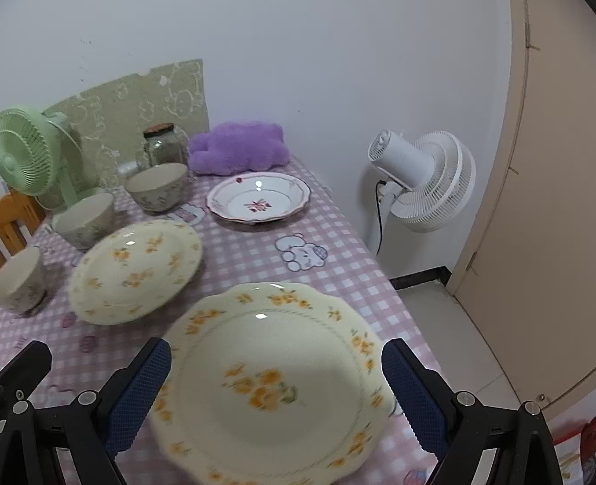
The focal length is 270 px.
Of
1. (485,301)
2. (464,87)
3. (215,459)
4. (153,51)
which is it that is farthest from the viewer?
(485,301)

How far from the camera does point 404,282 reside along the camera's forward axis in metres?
1.280

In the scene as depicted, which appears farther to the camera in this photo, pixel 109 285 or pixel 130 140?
pixel 130 140

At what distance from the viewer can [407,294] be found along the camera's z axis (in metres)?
1.288

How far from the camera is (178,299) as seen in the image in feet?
1.026

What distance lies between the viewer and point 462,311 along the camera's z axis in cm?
118.6

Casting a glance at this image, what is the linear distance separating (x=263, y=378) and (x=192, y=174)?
0.538m

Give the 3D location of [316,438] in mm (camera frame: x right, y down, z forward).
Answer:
(19, 162, 184)

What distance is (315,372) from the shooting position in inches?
9.34

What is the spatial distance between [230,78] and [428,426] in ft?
2.277

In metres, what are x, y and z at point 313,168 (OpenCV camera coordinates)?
(0.048, -0.215, 0.765)

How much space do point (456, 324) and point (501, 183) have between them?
69.3 centimetres

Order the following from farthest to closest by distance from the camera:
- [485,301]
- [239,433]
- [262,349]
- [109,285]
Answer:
1. [485,301]
2. [109,285]
3. [262,349]
4. [239,433]

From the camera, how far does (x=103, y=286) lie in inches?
12.16

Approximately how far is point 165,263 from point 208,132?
387mm

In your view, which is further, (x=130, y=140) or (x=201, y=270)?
(x=130, y=140)

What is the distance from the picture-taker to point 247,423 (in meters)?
0.197

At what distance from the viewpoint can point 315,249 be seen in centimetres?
39.2

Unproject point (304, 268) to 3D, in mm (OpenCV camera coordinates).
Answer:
(8, 34, 360)

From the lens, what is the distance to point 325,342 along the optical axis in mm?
258

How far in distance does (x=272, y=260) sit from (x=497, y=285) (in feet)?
3.657

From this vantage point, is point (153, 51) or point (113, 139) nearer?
point (153, 51)

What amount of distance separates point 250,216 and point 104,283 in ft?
0.853
